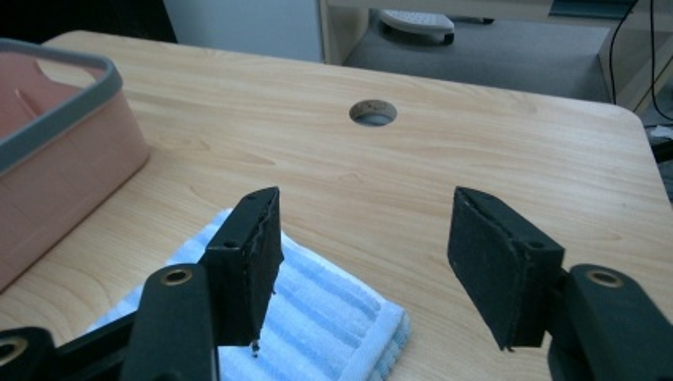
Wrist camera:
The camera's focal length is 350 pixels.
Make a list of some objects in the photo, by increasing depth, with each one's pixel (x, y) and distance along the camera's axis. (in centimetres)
blue striped towel: [323, 323], 19.4 cm
pink plastic basket: [65, 150], 24.6 cm
office chair base: [415, 23], 167.0 cm

